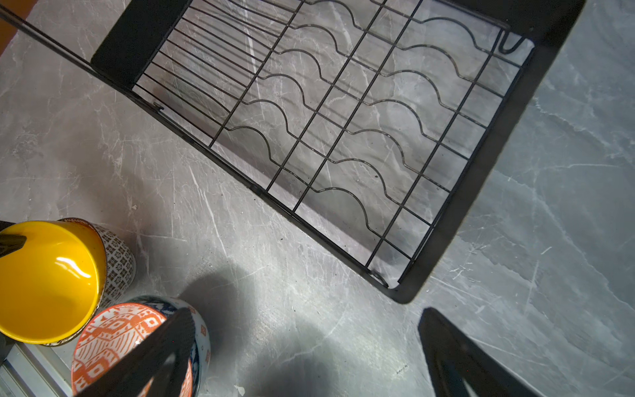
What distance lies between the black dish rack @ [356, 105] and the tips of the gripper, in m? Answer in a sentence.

The black dish rack is 0.218 m away.

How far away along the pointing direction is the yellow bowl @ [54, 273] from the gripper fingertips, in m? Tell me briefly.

0.124 m ahead.

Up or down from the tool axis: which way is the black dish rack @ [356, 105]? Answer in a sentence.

The gripper should go up.

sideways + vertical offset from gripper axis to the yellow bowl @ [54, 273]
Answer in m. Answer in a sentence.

The gripper should go 0.282 m left and 0.100 m down.

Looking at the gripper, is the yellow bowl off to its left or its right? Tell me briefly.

Confirmed: left.

